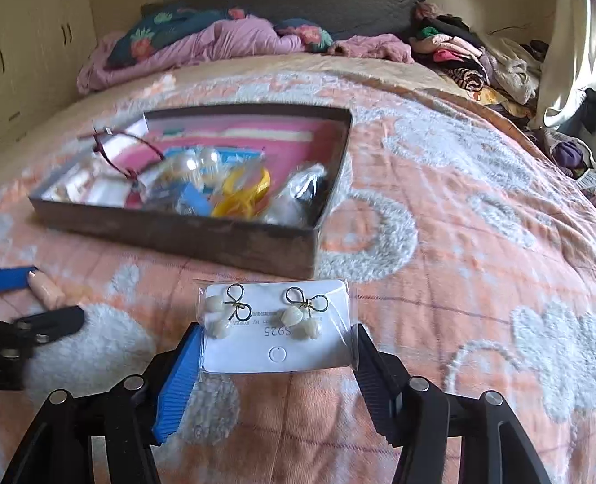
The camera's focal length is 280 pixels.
[request] How far back from the surface at (x=451, y=350) is the surface at (x=192, y=212) along the optical axis? In m, please. Answer in JSON.
[reply] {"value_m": 0.040}
[request] Let me know the depth of the surface at (x=452, y=202). In m, please. Answer in JSON.
[reply] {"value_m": 0.210}
[request] Locate the earring card and estimate the distance from the camera (m). Answer in JSON.
[reply] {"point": [275, 326], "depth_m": 0.110}
